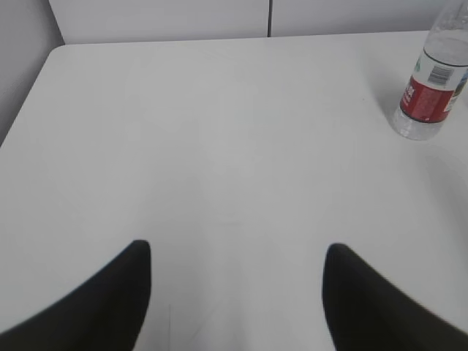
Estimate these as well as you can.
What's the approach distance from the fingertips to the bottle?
13.0 inches
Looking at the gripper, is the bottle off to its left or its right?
right
